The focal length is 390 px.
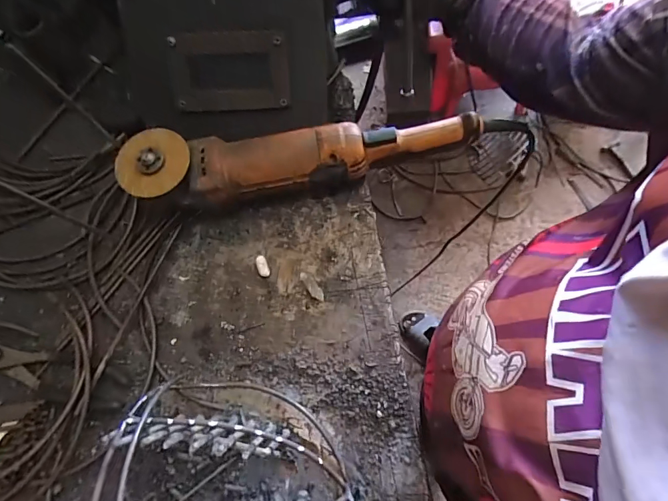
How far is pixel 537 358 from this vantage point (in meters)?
0.251

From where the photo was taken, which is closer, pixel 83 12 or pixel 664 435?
pixel 664 435

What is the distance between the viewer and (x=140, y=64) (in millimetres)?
437

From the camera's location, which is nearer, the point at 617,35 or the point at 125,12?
the point at 617,35

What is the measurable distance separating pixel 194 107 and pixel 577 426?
461 mm

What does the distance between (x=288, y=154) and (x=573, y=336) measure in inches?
11.78

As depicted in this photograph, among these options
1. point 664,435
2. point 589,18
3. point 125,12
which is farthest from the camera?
point 125,12

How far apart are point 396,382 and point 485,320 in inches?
5.23

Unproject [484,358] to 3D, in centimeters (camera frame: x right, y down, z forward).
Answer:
(10.8, 7.7, 28.1)

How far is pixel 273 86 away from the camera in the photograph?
17.47 inches

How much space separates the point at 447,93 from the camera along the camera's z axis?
1547 mm

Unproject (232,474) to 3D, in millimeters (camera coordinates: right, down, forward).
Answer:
(-99, 218, 383)

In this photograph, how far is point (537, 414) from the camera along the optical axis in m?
0.241

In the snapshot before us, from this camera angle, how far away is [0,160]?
49.0cm

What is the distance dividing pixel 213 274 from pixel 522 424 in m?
0.337

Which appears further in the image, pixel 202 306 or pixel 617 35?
pixel 202 306

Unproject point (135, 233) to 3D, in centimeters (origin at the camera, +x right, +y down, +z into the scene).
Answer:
(-23.4, -2.0, 46.3)

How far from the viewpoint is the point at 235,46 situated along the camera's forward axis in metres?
0.425

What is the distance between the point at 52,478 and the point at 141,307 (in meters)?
0.179

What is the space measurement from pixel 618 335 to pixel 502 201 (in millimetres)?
1301

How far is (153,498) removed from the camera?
38.3cm

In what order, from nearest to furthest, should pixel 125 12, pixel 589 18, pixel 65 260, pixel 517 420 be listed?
pixel 517 420
pixel 589 18
pixel 125 12
pixel 65 260

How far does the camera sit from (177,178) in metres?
0.388
